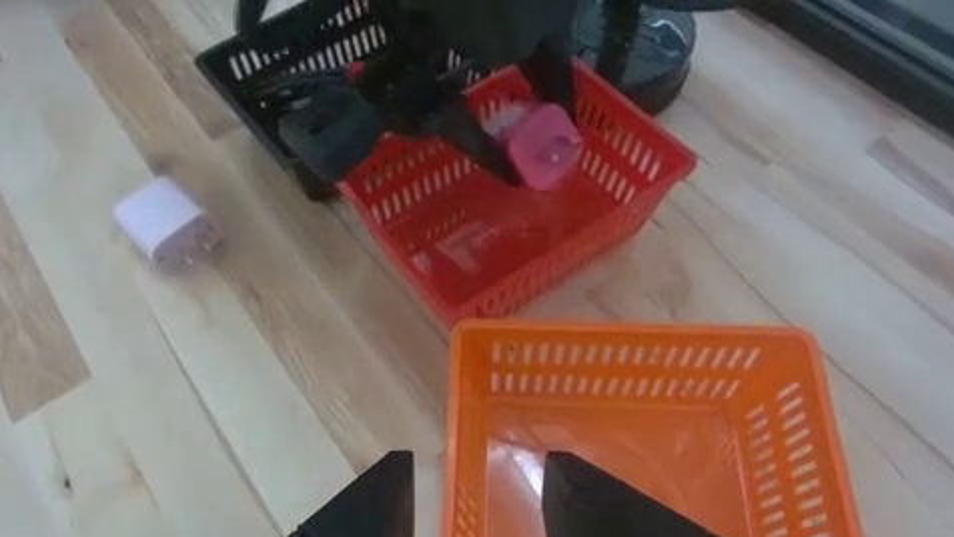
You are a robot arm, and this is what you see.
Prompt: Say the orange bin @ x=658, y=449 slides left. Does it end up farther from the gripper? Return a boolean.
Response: False

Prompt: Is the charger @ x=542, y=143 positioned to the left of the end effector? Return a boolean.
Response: False

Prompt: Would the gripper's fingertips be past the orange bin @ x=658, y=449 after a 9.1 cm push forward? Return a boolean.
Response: False

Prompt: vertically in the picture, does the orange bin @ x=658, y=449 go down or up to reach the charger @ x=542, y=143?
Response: Up

